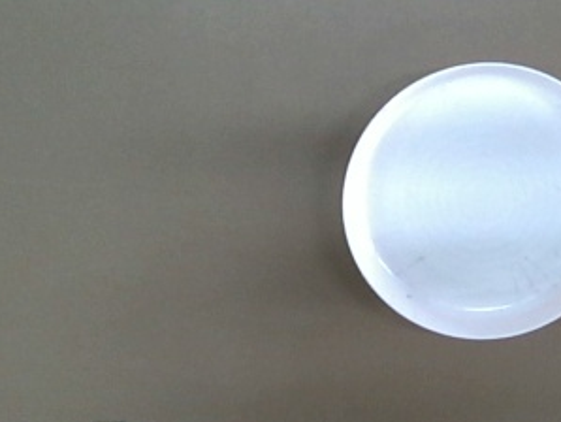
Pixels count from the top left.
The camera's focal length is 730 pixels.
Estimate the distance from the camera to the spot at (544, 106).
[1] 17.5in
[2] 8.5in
[1] 17.5in
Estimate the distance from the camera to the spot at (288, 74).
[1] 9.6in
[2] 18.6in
[2] 18.6in
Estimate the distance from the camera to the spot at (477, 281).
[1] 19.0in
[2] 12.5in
[1] 19.0in
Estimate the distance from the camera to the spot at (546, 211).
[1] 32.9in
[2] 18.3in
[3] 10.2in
[2] 18.3in
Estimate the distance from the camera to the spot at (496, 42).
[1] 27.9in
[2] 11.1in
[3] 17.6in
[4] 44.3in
[3] 17.6in
